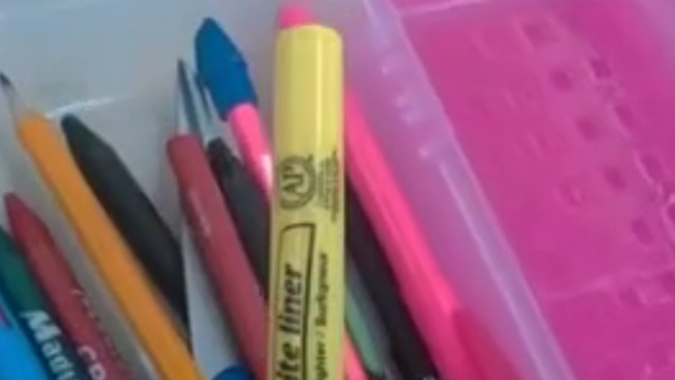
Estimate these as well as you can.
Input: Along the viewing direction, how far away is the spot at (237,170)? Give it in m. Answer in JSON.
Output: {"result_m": 0.186}
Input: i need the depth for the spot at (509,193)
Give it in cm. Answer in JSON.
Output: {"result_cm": 24.5}
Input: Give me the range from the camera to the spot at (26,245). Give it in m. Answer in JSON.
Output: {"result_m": 0.171}
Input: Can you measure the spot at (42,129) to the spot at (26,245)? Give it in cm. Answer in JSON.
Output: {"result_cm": 2.5}
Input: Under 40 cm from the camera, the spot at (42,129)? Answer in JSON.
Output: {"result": true}
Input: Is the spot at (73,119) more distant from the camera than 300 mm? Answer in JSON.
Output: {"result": false}
